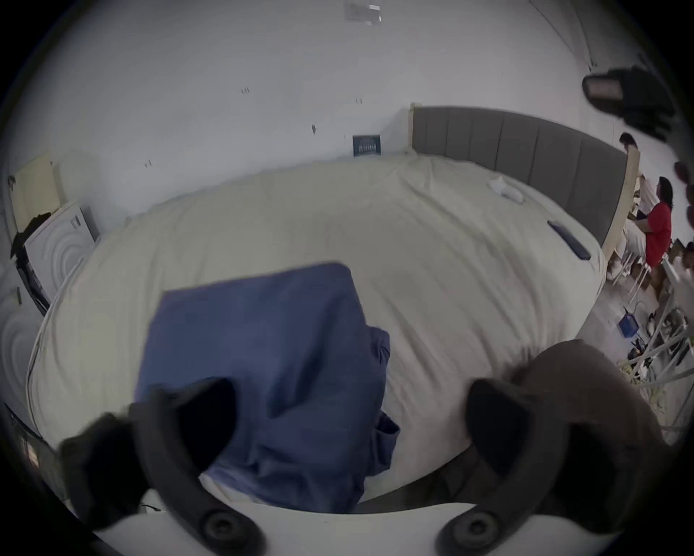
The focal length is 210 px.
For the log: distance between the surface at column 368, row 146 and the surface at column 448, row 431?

Around 1332mm

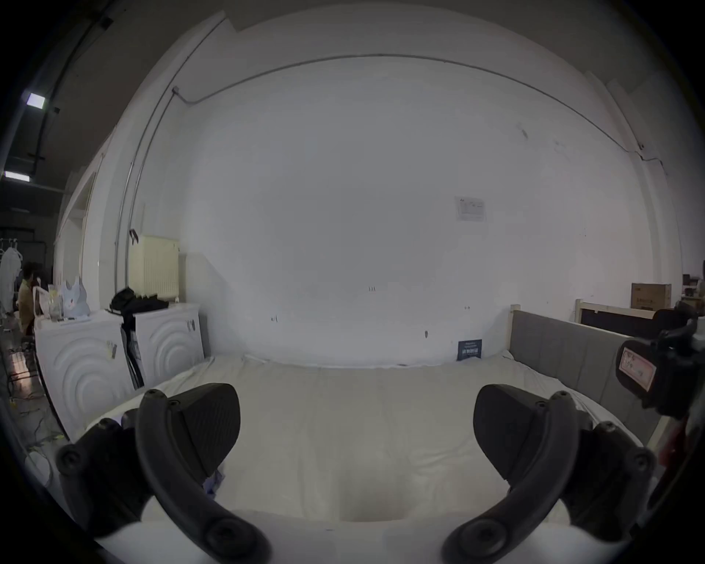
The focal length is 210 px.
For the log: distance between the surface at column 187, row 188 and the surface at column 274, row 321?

Around 1514mm

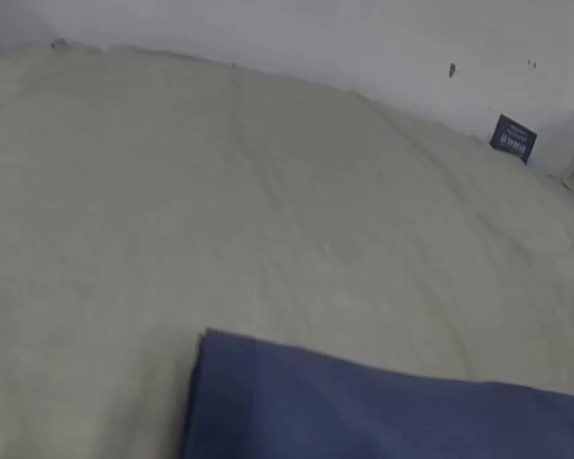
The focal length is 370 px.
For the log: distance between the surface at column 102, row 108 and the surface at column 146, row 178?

Around 195mm

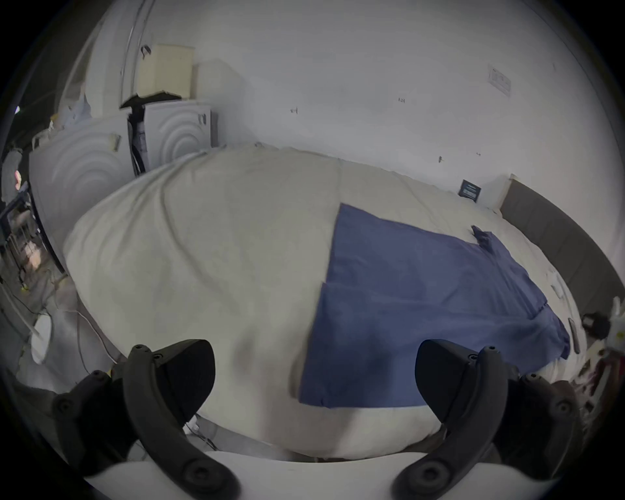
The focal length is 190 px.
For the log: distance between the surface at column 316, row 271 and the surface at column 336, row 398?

Around 165mm

